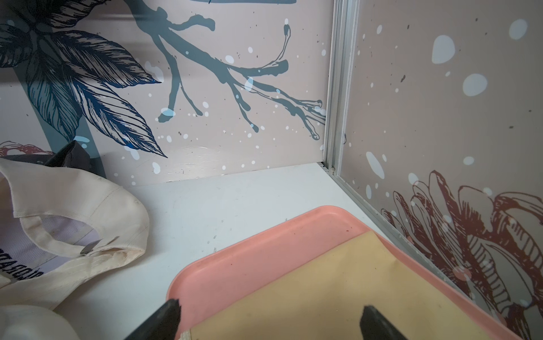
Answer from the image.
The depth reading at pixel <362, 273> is 0.221 m.
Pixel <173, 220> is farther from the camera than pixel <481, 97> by 0.121 m.
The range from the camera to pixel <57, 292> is 0.201 m.
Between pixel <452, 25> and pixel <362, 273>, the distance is 0.302 m.
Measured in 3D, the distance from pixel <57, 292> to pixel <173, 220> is 0.150 m.
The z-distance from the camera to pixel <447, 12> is 0.238 m.
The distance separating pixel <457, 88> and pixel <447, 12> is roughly 0.090 m.
